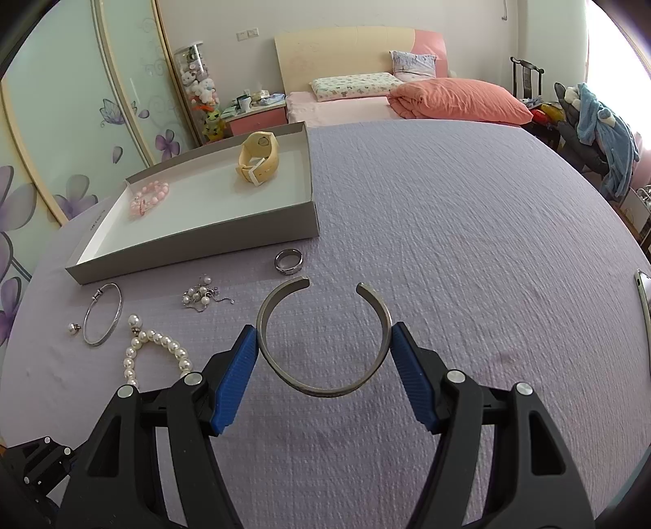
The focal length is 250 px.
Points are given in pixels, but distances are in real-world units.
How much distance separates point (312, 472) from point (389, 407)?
55 millimetres

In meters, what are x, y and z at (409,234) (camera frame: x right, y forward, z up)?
(0.068, 0.192, 0.024)

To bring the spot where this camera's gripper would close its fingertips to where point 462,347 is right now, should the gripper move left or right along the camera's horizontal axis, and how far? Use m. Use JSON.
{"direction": "right", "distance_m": 0.082}

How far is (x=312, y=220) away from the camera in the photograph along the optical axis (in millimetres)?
185

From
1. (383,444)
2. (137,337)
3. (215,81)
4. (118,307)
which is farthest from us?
(215,81)

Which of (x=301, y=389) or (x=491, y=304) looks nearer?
(x=301, y=389)

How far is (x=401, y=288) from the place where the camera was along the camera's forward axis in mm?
162

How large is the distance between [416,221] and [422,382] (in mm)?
156

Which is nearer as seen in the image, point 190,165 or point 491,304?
point 491,304

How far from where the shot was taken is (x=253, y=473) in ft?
0.318

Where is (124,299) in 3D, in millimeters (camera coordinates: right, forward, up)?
(-197, 187, -35)

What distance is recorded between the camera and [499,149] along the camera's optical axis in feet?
0.935

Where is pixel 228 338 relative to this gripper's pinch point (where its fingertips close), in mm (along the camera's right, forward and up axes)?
(-65, 24, -13)

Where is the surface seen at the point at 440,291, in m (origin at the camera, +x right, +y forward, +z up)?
(0.078, 0.156, -0.018)

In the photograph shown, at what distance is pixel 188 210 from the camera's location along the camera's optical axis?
0.260 meters

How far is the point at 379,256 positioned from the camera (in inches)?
7.16

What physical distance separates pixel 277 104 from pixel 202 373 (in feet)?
6.427

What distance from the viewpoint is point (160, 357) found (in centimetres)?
14.7

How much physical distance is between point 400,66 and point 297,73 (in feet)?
2.796

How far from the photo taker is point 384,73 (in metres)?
1.571

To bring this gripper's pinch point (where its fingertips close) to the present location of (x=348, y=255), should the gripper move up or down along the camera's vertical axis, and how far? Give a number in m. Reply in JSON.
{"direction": "up", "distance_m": 0.043}

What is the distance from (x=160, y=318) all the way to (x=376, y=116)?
4.562 feet

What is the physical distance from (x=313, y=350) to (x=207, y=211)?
0.195 m

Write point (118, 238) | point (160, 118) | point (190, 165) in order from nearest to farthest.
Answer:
point (118, 238), point (190, 165), point (160, 118)

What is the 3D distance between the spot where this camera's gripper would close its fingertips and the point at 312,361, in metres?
0.023

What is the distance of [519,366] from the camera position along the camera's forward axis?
0.112 metres

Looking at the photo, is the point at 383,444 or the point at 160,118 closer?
the point at 383,444
